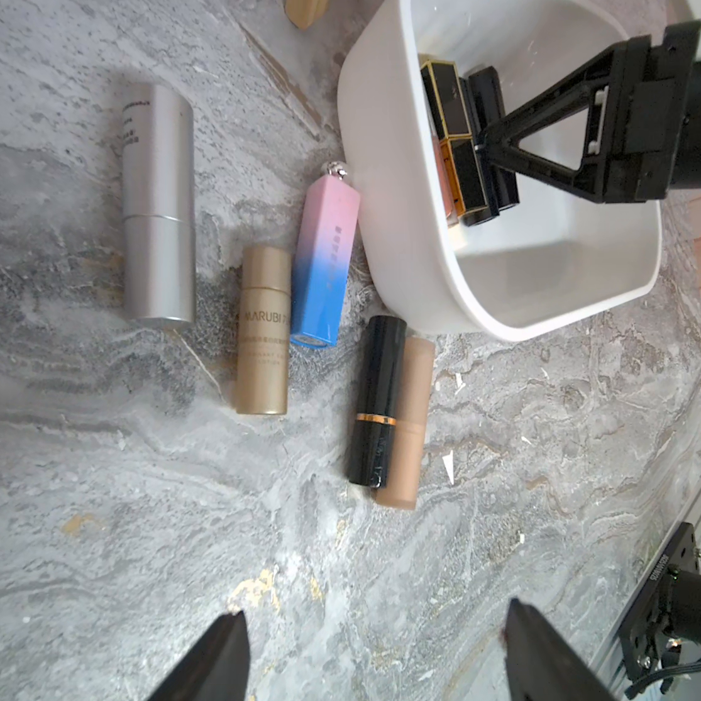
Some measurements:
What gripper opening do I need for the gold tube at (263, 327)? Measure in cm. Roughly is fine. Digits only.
2
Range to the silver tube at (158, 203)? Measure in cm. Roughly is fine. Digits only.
14
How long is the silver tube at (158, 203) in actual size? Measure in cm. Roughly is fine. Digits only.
8
